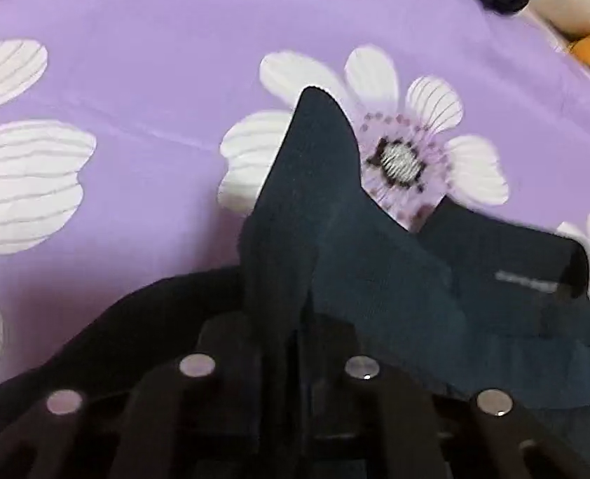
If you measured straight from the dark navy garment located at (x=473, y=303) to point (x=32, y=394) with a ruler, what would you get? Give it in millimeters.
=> 221 millimetres
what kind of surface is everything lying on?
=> it's a light purple cloth printed with big white flowers.
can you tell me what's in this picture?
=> a dark piece of clothing is bunched up into a peaked fold on a purple cloth with white flowers, with black gripper parts with pale round dots along the bottom and bits of cream, black and orange in the top right corner.
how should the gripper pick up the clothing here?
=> pinch the raised fold of the dark fabric gently and lift it slowly so it doesn't snag or pull up the cloth underneath.
